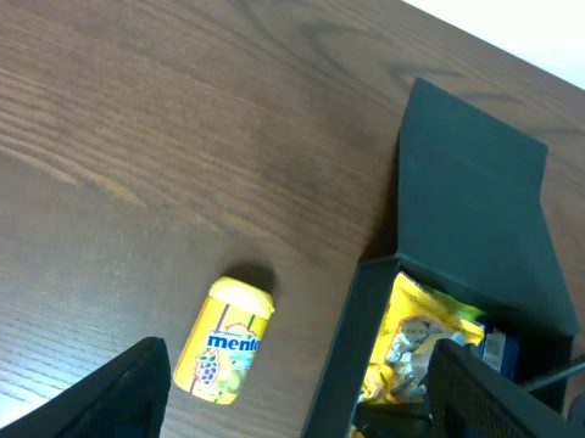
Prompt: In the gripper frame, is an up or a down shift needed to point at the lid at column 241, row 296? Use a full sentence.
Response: To aim directly at the lid at column 241, row 296, the end effector must shift, in its own frame, down.

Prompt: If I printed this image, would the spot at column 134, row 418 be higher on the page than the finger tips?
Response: No.

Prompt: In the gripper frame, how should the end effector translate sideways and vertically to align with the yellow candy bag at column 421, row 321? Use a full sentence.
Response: To line the gripper up with the yellow candy bag at column 421, row 321 in its own frame, it should move 10.6 centimeters right and 15.1 centimeters down.

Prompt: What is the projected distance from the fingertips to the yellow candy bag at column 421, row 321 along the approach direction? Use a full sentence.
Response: To be level with the yellow candy bag at column 421, row 321, the gripper must still advance 19.0 centimeters.

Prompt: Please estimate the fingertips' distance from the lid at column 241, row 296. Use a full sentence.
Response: The separation between the fingertips and the lid at column 241, row 296 measures 22.7 centimeters.

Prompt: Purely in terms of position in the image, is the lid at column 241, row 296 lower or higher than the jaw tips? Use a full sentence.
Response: In the image, the lid at column 241, row 296 appears higher than the jaw tips.

